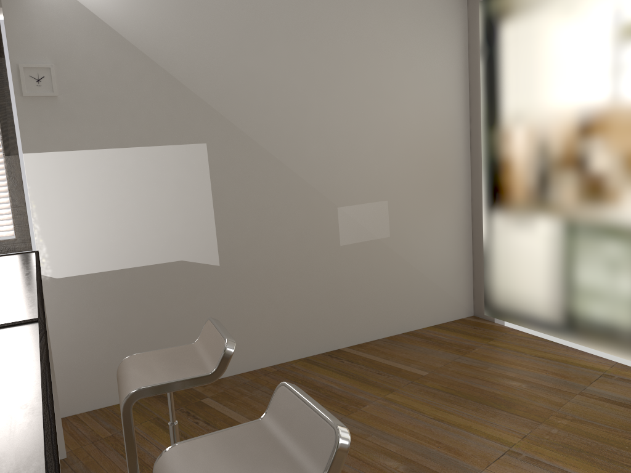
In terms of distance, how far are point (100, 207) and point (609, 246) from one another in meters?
3.32

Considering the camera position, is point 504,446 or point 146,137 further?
point 146,137

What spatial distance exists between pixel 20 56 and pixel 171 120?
91cm

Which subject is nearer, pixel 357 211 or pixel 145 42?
pixel 145 42

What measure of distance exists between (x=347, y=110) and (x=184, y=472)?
10.4ft

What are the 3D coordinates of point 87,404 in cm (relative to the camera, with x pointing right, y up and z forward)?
(-145, -108, 349)

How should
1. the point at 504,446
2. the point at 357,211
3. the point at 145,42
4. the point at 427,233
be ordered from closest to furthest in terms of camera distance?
the point at 504,446, the point at 145,42, the point at 357,211, the point at 427,233

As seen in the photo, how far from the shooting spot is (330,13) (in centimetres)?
398

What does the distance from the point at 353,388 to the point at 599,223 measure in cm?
200

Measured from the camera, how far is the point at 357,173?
4.23 meters

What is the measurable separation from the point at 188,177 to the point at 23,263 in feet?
4.51

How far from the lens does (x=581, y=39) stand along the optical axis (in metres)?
3.65

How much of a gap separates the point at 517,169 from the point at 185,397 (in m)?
2.98

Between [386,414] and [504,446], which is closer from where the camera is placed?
[504,446]

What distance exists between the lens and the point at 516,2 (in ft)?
13.4

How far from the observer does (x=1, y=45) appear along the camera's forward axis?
330cm

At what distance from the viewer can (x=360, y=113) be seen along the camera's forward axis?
4.19 m

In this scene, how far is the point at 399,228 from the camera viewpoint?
447 centimetres

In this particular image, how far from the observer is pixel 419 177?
177 inches

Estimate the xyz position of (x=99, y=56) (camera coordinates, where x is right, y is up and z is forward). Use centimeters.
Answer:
(-131, 109, 331)

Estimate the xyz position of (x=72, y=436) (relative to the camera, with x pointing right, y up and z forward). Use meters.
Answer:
(-1.41, -1.16, 3.17)

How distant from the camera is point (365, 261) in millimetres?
4345

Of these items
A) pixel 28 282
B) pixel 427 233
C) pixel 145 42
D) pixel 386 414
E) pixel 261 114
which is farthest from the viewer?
pixel 427 233
